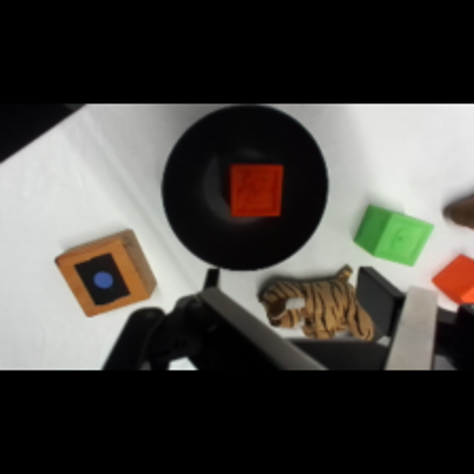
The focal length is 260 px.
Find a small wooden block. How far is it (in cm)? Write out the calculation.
Pixel: (108, 274)
Edges: (96, 243), (117, 307)
Size in pixels = sqrt((117 - 96)^2 + (307 - 243)^2) = 67 px
True size: about 8.6 cm
Distance = focal length * true size / size in pixels = 260 * 8.6 / 67 = 33.4 cm
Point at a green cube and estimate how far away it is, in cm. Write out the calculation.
Pixel: (390, 235)
Edges: (385, 259), (401, 213)
Size in pixels = sqrt((401 - 385)^2 + (259 - 213)^2) = 49 px
True size: about 5.7 cm
Distance = focal length * true size / size in pixels = 260 * 5.7 / 49 = 30.2 cm
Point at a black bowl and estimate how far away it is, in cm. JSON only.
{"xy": [197, 168], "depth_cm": 30.2}
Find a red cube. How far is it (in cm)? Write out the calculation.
Pixel: (261, 195)
Edges: (257, 166), (257, 214)
Size in pixels = 214 - 166 = 48 px
True size: about 4.8 cm
Distance = focal length * true size / size in pixels = 260 * 4.8 / 48 = 26.0 cm
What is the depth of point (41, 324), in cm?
36.5
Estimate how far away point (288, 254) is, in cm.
28.7
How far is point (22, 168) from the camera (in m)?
0.303
